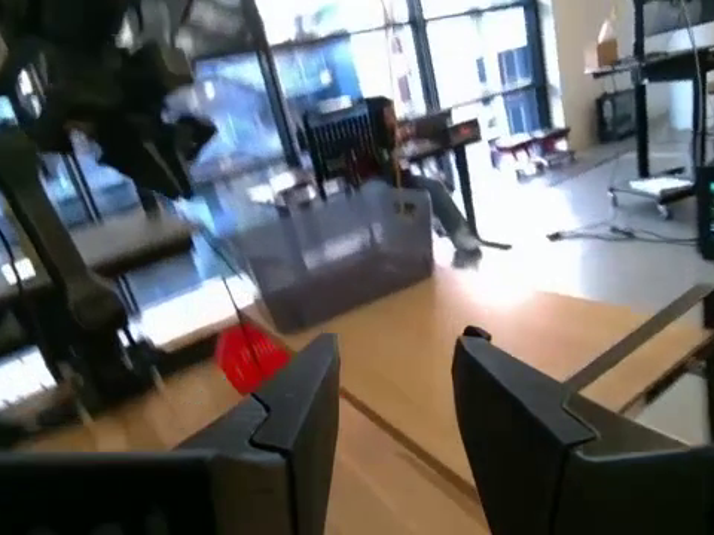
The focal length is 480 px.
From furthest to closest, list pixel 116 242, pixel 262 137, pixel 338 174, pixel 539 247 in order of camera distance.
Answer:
1. pixel 262 137
2. pixel 539 247
3. pixel 338 174
4. pixel 116 242

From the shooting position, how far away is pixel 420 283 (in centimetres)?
50.2

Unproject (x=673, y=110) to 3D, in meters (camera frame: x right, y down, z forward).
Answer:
(2.672, -1.327, 4.060)

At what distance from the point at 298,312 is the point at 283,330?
2.7 centimetres

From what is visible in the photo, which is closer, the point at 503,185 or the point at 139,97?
the point at 139,97

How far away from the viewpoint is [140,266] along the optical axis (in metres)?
1.112

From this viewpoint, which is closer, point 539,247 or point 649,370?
point 649,370

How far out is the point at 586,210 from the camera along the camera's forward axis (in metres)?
3.828

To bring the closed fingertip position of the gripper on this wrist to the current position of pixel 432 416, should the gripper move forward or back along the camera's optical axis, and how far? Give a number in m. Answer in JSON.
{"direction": "forward", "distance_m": 0.187}

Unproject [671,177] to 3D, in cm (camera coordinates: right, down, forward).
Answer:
(226.5, -64.8, 345.9)

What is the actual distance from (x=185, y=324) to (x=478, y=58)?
4342 millimetres

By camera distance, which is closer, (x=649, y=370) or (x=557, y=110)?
(x=649, y=370)

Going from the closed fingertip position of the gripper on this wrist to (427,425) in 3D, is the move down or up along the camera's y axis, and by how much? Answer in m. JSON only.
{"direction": "down", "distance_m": 0.076}

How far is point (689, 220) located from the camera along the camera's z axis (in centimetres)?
317.7

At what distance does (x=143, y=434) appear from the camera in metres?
0.629

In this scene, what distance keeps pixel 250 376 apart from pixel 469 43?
4514 millimetres

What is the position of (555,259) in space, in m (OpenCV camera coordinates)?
(1.293, -0.053, 3.141)

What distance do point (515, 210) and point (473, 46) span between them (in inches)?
61.79

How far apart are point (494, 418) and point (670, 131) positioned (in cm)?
499.2

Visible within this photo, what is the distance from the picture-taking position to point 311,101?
12.656 feet

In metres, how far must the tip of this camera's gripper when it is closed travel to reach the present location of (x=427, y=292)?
0.374

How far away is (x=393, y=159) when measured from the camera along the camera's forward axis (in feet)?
8.939

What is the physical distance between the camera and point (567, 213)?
3853 millimetres

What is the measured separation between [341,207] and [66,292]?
0.431 metres

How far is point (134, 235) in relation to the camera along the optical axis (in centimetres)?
122.5

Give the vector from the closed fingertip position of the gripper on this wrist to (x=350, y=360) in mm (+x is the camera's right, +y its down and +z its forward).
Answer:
(-15, 55, 276)

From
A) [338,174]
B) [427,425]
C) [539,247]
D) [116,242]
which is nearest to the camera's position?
[427,425]
